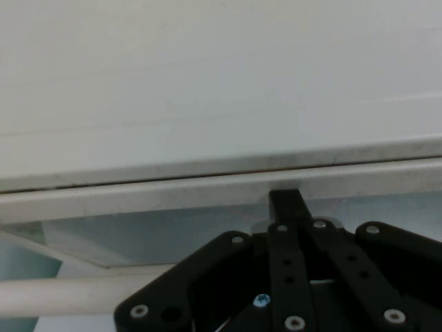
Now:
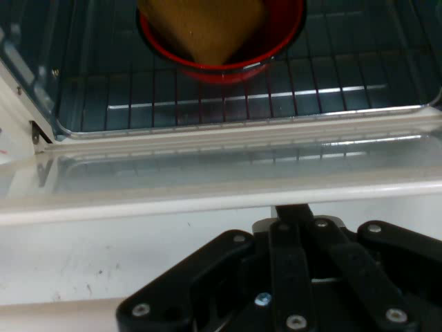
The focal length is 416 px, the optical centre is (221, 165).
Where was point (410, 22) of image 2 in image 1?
out of view
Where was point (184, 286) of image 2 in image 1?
on the gripper
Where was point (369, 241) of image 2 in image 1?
on the gripper
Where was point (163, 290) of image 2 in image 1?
on the gripper
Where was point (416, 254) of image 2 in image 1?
on the gripper
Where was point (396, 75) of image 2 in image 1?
out of view
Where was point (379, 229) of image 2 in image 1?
on the gripper
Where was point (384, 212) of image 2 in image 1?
out of view
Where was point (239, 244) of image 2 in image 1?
on the gripper
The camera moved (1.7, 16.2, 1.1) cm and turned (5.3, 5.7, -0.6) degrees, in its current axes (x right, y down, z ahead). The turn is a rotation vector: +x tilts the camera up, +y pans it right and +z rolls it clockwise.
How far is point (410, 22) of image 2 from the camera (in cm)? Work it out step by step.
In image 1: out of view, so can't triangulate
Estimated depth: about 46.7 cm
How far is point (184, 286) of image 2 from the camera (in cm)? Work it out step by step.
In image 1: it moves with the camera, so can't triangulate
Estimated depth: about 11.6 cm
